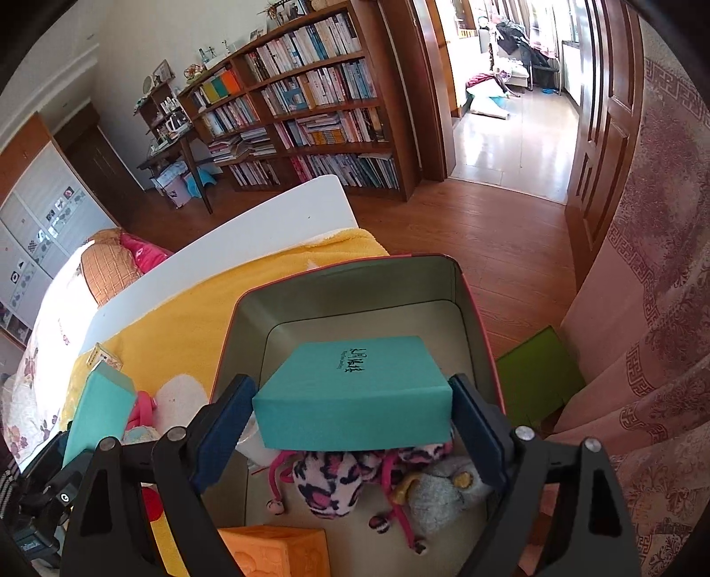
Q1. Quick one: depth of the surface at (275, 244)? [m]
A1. 0.360 metres

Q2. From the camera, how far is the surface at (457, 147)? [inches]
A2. 64.7 inches

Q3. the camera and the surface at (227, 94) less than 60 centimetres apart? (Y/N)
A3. N

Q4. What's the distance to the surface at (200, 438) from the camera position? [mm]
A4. 66 millimetres

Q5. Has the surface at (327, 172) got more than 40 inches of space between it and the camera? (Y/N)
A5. Y

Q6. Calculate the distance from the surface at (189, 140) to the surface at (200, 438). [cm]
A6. 246.2 centimetres

